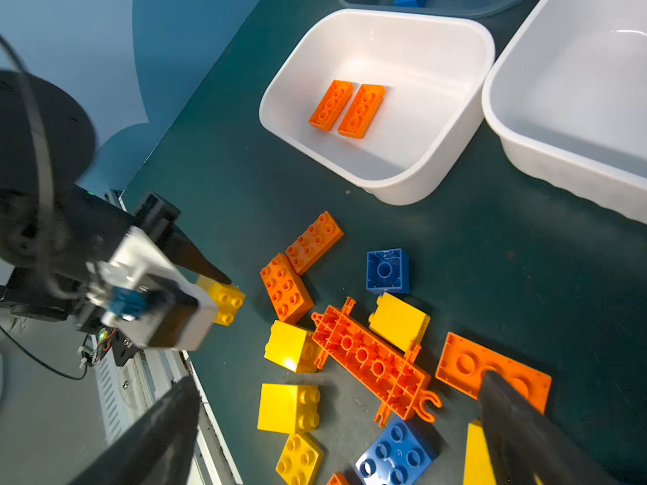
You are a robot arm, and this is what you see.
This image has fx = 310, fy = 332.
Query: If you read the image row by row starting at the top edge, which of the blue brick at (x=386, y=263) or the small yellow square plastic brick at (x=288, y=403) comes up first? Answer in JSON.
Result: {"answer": "the blue brick"}
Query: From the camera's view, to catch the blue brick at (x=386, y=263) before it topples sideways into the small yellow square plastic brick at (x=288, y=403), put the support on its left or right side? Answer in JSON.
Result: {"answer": "left"}
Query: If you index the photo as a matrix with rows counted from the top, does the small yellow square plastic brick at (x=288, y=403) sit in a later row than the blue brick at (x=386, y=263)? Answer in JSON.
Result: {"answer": "yes"}
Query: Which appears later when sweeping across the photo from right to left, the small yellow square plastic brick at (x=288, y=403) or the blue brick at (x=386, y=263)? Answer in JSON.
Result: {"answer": "the small yellow square plastic brick"}
